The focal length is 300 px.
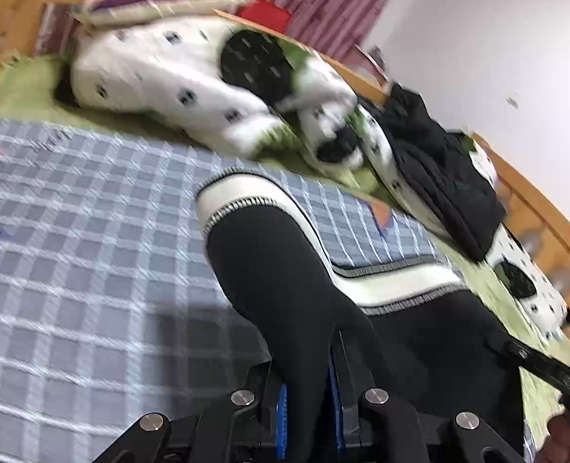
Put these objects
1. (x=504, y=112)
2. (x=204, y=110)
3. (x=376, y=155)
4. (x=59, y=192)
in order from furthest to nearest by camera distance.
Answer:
(x=504, y=112) → (x=376, y=155) → (x=204, y=110) → (x=59, y=192)

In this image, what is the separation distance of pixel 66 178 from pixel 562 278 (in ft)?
5.52

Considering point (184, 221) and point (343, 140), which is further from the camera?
point (343, 140)

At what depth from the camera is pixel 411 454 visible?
0.05 meters

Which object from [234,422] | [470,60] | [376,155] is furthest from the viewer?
[470,60]

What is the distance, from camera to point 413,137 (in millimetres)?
881

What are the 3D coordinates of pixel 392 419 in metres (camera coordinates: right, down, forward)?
(0.026, 0.046, 0.059)

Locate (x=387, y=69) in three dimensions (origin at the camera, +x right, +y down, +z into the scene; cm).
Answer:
(77.8, -131.1, 202.9)

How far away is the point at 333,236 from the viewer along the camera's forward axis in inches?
19.92

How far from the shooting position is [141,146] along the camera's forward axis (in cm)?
42.3

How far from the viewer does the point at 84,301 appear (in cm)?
22.2

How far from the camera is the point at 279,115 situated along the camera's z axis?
1.950 ft

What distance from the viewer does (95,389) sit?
0.17 meters

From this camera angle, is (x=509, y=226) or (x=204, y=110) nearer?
(x=204, y=110)

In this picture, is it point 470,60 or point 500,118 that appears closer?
point 500,118

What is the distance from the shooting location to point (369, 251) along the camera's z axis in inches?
20.73

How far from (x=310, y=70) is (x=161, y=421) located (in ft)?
2.04

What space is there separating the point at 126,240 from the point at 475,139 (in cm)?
169.7

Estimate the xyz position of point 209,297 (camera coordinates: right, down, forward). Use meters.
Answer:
(-0.079, 0.067, 0.299)

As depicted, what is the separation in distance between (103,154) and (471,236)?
951 millimetres

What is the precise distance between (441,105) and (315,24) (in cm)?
118.7

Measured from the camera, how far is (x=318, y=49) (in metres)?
2.15

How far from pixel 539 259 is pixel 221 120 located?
4.758 ft
